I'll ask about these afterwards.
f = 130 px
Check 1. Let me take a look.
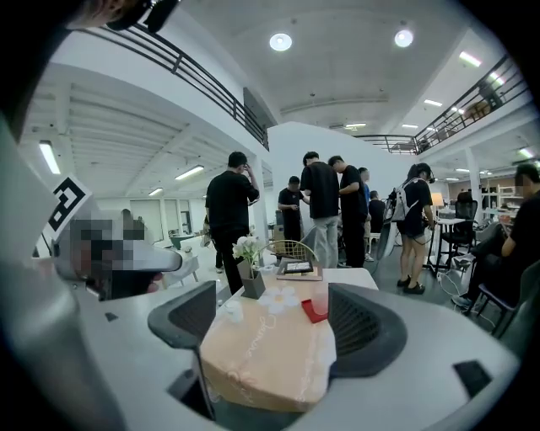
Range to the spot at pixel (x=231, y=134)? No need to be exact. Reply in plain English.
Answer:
The camera is 185 cm from the spot at pixel (x=231, y=134).
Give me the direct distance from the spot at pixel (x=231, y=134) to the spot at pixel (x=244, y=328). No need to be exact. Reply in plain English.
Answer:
It comes to 240 cm.
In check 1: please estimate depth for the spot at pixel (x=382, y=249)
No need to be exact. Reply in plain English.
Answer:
It's 111 cm away.
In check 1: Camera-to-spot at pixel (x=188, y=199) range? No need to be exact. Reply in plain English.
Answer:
Its depth is about 481 cm.
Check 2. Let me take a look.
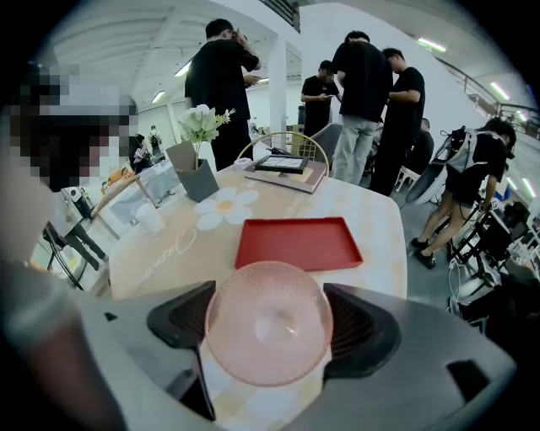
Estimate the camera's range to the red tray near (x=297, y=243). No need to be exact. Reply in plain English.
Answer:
About 22 cm.
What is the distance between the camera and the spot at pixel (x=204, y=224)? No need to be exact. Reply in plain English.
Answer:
I'd say 27 cm.
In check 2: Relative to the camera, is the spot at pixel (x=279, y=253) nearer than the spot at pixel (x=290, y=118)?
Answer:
Yes.
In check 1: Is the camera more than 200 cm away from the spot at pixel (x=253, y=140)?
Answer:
Yes.
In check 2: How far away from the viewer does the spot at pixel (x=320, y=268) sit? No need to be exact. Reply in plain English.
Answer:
18 cm.
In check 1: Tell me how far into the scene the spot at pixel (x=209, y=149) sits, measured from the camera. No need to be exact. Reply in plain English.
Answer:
Around 229 cm.
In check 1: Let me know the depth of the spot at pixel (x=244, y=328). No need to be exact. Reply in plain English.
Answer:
Looks like 33 cm.
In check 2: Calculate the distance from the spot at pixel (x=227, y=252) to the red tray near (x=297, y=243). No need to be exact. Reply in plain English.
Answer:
Straight line: 12 cm.
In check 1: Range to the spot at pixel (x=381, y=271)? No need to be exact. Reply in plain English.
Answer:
The camera is 144 cm from the spot at pixel (x=381, y=271).
